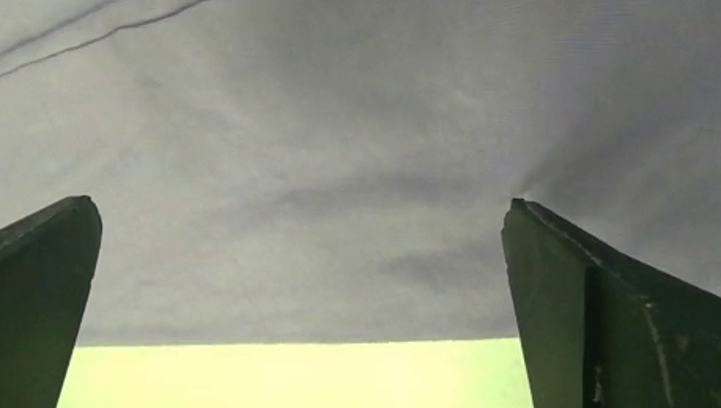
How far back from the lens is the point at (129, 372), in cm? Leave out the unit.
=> 30.6
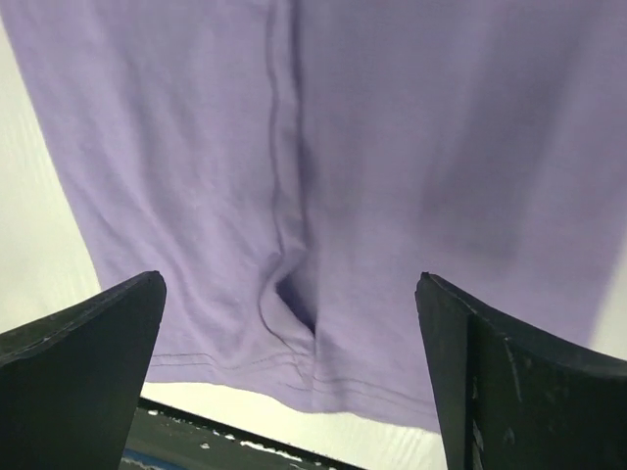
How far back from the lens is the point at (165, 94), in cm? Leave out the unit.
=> 16.8
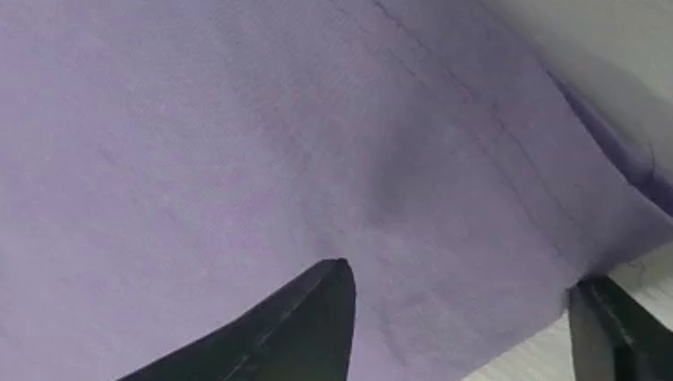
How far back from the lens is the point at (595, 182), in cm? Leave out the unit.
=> 12.7
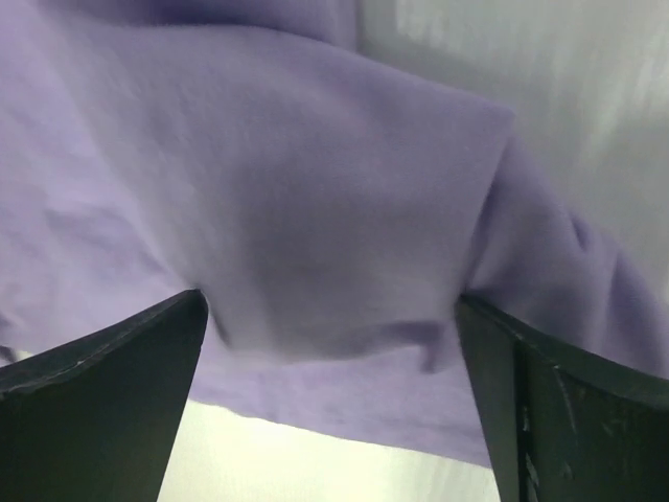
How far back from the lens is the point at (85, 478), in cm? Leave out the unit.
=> 8.7
